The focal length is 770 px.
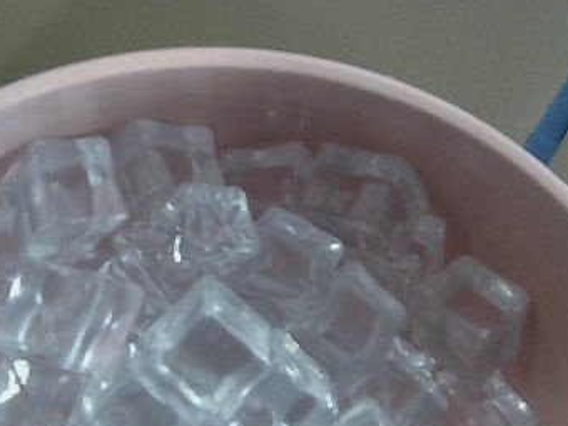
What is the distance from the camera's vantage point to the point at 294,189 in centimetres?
19.5

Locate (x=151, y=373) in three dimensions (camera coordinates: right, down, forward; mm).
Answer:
(-31, 38, 183)

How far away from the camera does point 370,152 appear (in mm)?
191

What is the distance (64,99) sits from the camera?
5.75 inches

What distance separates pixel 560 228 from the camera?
0.524ft

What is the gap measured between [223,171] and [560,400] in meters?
0.104

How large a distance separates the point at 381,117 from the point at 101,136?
0.068m

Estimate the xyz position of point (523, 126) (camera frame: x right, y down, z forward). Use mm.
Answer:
(75, -27, 245)

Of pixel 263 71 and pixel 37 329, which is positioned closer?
pixel 263 71

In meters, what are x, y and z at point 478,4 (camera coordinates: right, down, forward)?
(0.060, -0.064, 0.238)

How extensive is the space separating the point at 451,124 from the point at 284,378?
0.076 m

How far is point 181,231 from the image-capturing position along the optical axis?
0.185m

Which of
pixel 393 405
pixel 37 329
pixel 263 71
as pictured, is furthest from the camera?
pixel 393 405

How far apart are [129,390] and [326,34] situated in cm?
12.0

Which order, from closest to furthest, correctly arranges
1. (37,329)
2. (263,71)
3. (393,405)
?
1. (263,71)
2. (37,329)
3. (393,405)

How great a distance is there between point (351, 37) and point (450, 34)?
3.1cm

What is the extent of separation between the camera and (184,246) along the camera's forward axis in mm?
185

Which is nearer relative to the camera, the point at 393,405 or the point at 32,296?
the point at 32,296

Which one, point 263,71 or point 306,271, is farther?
point 306,271

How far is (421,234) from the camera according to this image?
200 millimetres

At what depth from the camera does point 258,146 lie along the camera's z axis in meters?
0.201

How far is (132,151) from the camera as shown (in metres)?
0.184

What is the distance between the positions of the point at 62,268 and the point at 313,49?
10.4 cm
